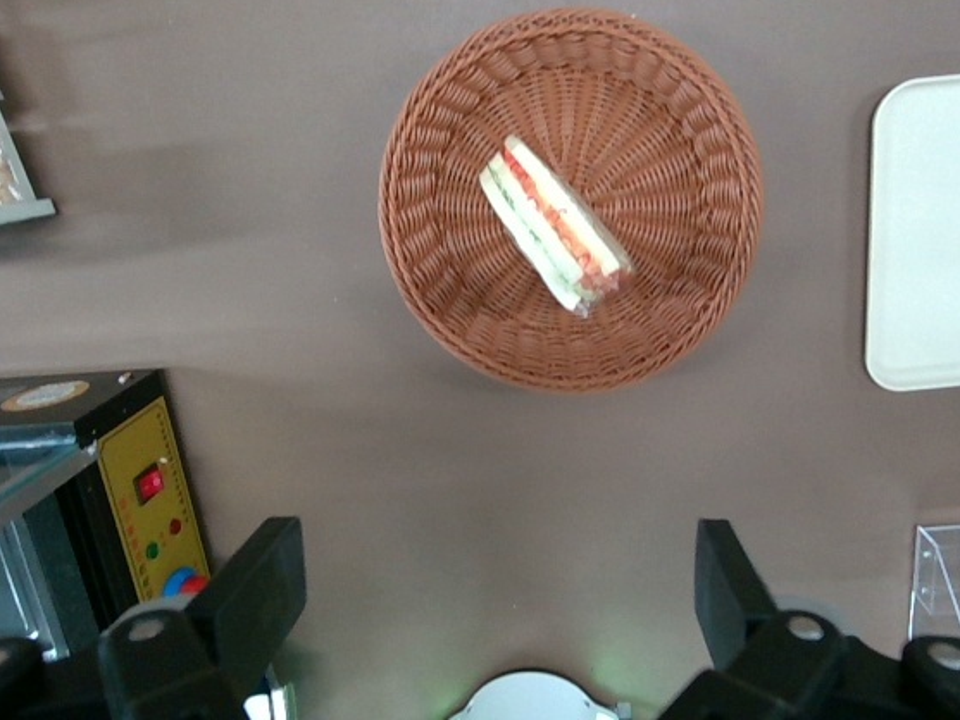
Query: Suppose you set the basket @ 688,326 and the sandwich one over the other. Which one could be fully concealed beneath the other, the sandwich or the basket @ 688,326?
Result: The sandwich.
Query: Standing equally far from each, which of the basket @ 688,326 or the sandwich would call for the shorter focal length to fill the shot?
Result: The basket.
Query: If this photo were rotated 180 degrees, which side would the basket @ 688,326 be on, right or left?
Result: Left.
